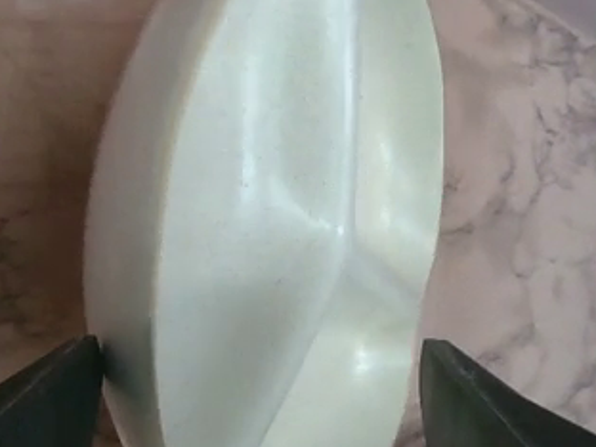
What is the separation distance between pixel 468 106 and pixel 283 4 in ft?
0.831

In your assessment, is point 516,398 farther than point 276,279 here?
No

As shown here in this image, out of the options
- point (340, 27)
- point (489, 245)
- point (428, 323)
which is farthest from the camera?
point (489, 245)

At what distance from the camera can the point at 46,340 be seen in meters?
0.226

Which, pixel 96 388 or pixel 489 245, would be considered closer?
pixel 96 388

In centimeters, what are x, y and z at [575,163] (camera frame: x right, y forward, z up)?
(17.9, 48.5, 3.8)

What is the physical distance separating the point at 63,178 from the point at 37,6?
5.1 cm

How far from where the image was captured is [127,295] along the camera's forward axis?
0.143 m

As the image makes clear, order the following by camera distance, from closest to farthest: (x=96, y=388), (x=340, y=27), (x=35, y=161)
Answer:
(x=96, y=388) < (x=340, y=27) < (x=35, y=161)

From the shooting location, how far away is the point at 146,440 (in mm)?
147

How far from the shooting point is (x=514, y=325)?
43.5cm

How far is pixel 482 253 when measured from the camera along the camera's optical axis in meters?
0.406

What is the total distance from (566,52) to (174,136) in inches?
15.43

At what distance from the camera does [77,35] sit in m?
0.232

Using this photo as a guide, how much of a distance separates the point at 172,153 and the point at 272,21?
0.120ft

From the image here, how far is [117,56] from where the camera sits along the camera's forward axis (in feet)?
0.793

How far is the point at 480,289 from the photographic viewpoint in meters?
0.407

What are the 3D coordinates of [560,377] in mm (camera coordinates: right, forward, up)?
(171, 481, -100)

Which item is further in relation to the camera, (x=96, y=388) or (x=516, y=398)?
(x=96, y=388)

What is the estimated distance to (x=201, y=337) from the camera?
5.82 inches

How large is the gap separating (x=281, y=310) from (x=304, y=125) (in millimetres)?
41

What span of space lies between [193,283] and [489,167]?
29.5 cm

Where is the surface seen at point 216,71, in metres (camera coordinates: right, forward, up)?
(-0.015, 0.144, 0.029)
